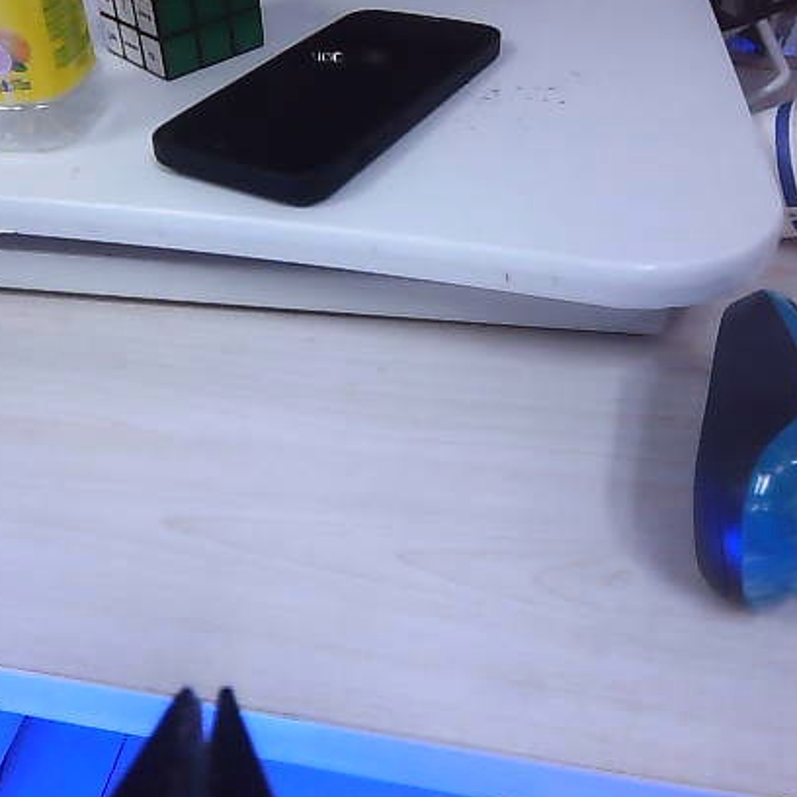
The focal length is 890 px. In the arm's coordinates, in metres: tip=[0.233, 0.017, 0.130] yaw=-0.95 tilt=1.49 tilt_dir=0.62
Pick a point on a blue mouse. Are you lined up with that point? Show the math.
Blue mouse: at (780, 458)
Spot straight below the gripper: below the image
Gap right in the image ≈ 0.120 m
Gap up in the image ≈ 0.107 m
Image right, in the arm's axes = (cos(yaw), sin(yaw)) = (cos(-0.95), sin(-0.95)) = (0.582, -0.813)
Image up, in the arm's axes = (-sin(yaw), cos(yaw)) = (0.813, 0.582)
Move = gap right × image right + gap up × image up = 0.120 × (0.582, -0.813) + 0.107 × (0.813, 0.582) = (0.157, -0.035) m
Target = tip + move = (0.233, 0.017) + (0.157, -0.035) = (0.390, -0.018) m
Length of the move = √(0.157² + (-0.035)²) = 0.161 m
Lined up (within 0.02 m)? 0.161 ≥ 0.02, so no
